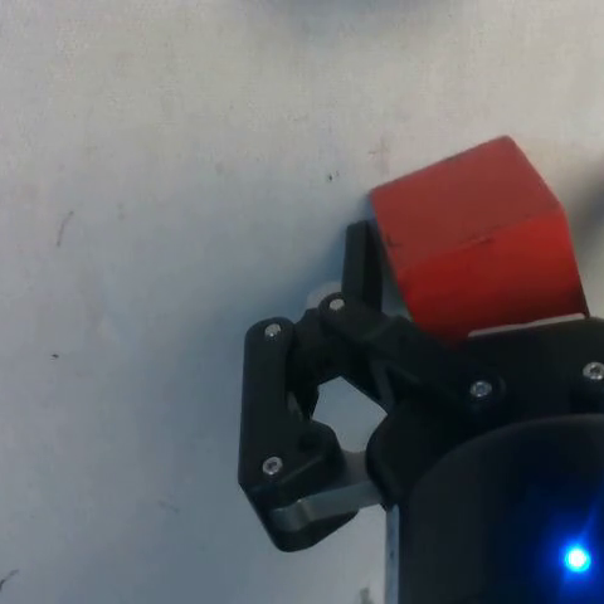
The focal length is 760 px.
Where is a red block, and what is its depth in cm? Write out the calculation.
Pixel: (480, 237)
Edge pixels: (388, 262), (567, 219)
Size in pixels = √((567 - 388)² + (262 - 219)²) = 184 px
Actual size ≈ 4.8 cm
Depth = focal length × actual size / size in pixels = 760 × 4.8 / 184 = 19.8 cm
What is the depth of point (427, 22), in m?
0.214
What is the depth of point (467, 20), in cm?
21.6
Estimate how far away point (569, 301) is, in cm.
21.2
